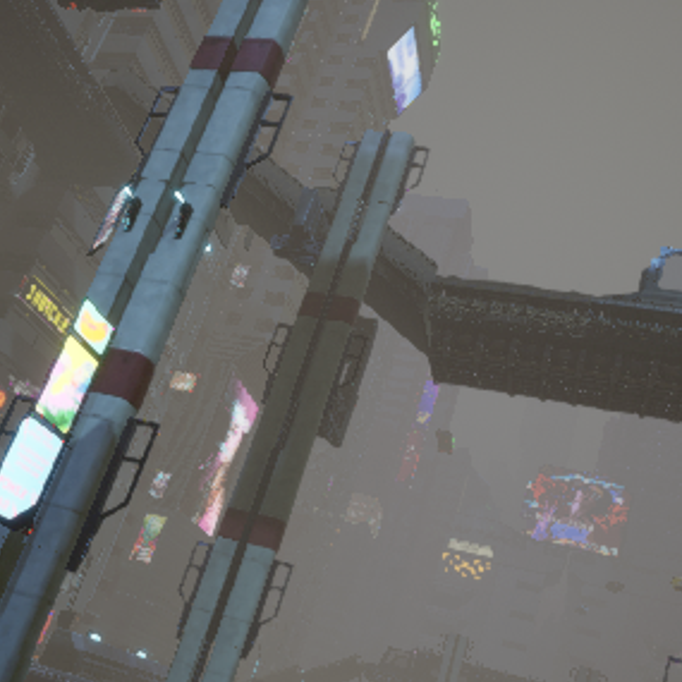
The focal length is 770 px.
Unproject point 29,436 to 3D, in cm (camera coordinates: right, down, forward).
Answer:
(-589, 193, 1457)

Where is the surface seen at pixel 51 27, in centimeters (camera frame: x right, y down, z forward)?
(-1319, -1364, 3911)

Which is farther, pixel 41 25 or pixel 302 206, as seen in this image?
pixel 41 25

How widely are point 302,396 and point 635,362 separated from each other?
12328 millimetres

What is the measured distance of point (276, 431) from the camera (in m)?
27.4

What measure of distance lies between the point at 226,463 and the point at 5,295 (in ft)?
120

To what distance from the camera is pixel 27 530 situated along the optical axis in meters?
14.6

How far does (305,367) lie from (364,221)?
679 cm

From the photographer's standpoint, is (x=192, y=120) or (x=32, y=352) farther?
(x=32, y=352)

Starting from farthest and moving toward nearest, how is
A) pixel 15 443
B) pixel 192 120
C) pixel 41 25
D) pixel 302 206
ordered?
1. pixel 41 25
2. pixel 302 206
3. pixel 192 120
4. pixel 15 443

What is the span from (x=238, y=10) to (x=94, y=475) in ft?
42.1

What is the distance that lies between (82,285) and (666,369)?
3530 centimetres

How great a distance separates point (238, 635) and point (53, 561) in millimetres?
10653

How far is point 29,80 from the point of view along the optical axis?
4151 centimetres

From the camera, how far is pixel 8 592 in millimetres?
14289

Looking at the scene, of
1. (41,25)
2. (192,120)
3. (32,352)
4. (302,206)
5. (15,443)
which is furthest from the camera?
(32,352)

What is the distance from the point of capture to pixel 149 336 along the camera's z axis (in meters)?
16.9

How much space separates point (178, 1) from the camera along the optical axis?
2226 inches

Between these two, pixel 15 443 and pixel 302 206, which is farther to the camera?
pixel 302 206

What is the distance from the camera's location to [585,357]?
28905 mm

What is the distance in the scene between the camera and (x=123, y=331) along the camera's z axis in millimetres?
17044

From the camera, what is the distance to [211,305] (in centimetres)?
7393

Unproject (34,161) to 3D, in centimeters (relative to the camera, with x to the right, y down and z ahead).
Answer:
(-1708, -936, 4625)
